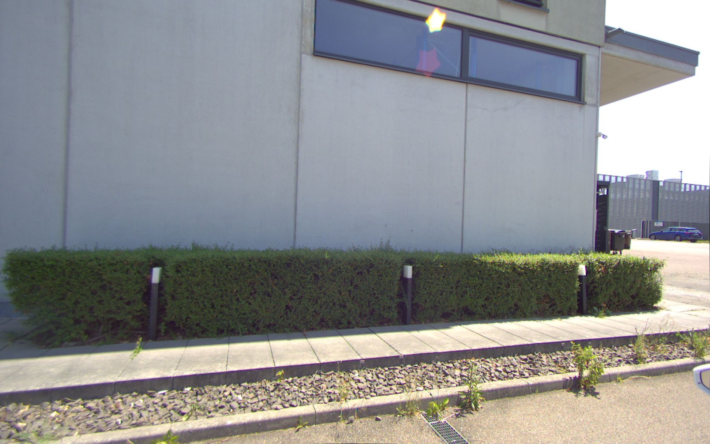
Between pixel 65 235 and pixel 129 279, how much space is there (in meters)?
1.60

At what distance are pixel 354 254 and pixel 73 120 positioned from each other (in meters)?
3.87

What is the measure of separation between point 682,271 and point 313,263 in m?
12.7

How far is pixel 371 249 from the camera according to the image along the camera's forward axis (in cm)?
470

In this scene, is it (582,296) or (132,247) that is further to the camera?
(582,296)

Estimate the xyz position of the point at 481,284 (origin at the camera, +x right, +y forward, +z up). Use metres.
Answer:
(1.70, 5.02, -0.79)

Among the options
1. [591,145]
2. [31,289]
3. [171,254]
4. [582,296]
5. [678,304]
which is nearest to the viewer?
[31,289]

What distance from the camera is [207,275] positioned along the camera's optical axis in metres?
3.90

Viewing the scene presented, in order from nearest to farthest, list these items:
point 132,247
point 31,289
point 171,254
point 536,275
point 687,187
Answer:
1. point 31,289
2. point 171,254
3. point 132,247
4. point 536,275
5. point 687,187

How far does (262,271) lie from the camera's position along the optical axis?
4.08m

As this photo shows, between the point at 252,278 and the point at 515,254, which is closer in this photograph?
the point at 252,278

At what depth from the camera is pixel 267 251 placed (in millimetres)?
4761

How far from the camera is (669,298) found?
22.6 feet

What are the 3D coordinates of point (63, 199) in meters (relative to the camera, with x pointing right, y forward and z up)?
(-3.66, 4.52, 0.30)

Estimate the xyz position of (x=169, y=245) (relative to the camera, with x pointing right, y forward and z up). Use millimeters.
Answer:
(-2512, 4868, -266)

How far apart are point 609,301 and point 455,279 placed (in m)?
3.12

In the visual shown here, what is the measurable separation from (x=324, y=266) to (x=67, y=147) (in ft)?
11.4

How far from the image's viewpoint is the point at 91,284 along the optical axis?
3.57 meters

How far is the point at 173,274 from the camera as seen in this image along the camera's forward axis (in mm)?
3806

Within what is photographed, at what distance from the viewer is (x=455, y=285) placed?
4.92m

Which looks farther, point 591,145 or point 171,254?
point 591,145

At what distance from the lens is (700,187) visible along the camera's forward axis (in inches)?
2466

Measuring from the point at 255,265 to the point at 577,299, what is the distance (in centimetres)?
481
